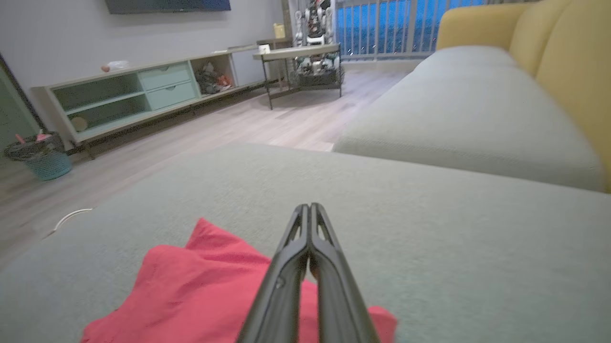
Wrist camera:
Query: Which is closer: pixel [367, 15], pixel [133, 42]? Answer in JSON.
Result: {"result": "pixel [133, 42]"}
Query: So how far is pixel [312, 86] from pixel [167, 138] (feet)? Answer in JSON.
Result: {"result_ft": 4.8}
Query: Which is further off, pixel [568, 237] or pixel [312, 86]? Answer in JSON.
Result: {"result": "pixel [312, 86]"}
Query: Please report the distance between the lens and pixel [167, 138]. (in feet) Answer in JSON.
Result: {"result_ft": 5.9}
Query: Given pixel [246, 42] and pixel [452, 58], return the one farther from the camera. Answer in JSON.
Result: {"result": "pixel [246, 42]"}
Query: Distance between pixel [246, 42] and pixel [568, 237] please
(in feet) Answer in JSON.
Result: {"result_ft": 10.4}
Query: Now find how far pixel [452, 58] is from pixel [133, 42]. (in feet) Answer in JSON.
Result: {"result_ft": 8.0}
